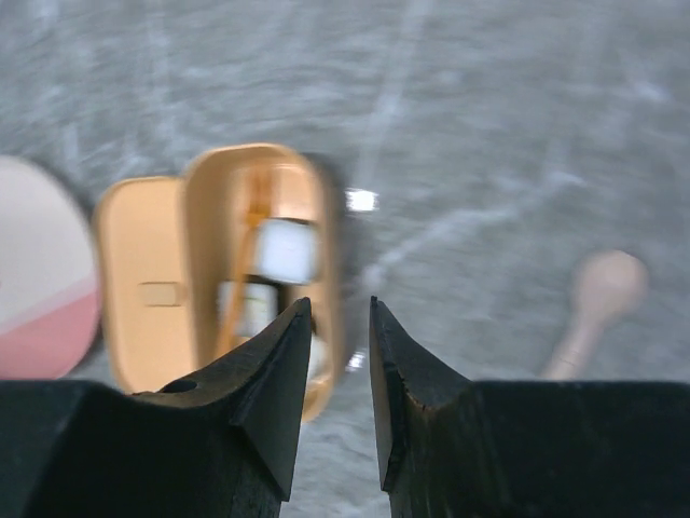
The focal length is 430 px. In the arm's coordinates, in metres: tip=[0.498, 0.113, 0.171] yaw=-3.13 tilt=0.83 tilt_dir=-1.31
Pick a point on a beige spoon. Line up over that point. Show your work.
Beige spoon: at (609, 290)
Where the gripper would land: (405, 266)
Gap right in the picture ≈ 0.127 m
Gap up in the picture ≈ -0.010 m
Picture right, in the arm's axes = (cos(yaw), sin(yaw)) = (cos(-3.13), sin(-3.13)) = (-1.000, -0.012)
Picture up, in the arm's axes = (-sin(yaw), cos(yaw)) = (0.012, -1.000)
Move = gap right × picture right + gap up × picture up = 0.127 × (-1.000, -0.012) + (-0.010) × (0.012, -1.000) = (-0.127, 0.008) m
New position = tip + move = (0.498, 0.113) + (-0.127, 0.008) = (0.371, 0.121) m
Length of the move = √((-0.127)² + 0.008²) = 0.127 m
Lined up already (within 0.02 m)? 0.127 ≥ 0.02, so no
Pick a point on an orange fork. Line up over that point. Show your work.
Orange fork: at (260, 178)
Where the gripper would land: (405, 266)
Gap right in the picture ≈ -0.107 m
Gap up in the picture ≈ 0.062 m
Picture right, in the arm's axes = (cos(yaw), sin(yaw)) = (cos(-3.13), sin(-3.13)) = (-1.000, -0.012)
Picture up, in the arm's axes = (-sin(yaw), cos(yaw)) = (0.012, -1.000)
Move = gap right × picture right + gap up × picture up = -0.107 × (-1.000, -0.012) + 0.062 × (0.012, -1.000) = (0.108, -0.061) m
New position = tip + move = (0.498, 0.113) + (0.108, -0.061) = (0.606, 0.052) m
Length of the move = √(0.108² + (-0.061)²) = 0.124 m
Lined up already (within 0.02 m)? 0.124 ≥ 0.02, so no
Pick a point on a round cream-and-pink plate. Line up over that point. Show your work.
Round cream-and-pink plate: at (49, 275)
Where the gripper would land: (405, 266)
Gap right in the picture ≈ -0.313 m
Gap up in the picture ≈ -0.017 m
Picture right, in the arm's axes = (cos(yaw), sin(yaw)) = (cos(-3.13), sin(-3.13)) = (-1.000, -0.012)
Picture up, in the arm's axes = (-sin(yaw), cos(yaw)) = (0.012, -1.000)
Move = gap right × picture right + gap up × picture up = -0.313 × (-1.000, -0.012) + (-0.017) × (0.012, -1.000) = (0.313, 0.021) m
New position = tip + move = (0.498, 0.113) + (0.313, 0.021) = (0.811, 0.134) m
Length of the move = √(0.313² + 0.021²) = 0.314 m
Lined up already (within 0.02 m)? 0.314 ≥ 0.02, so no
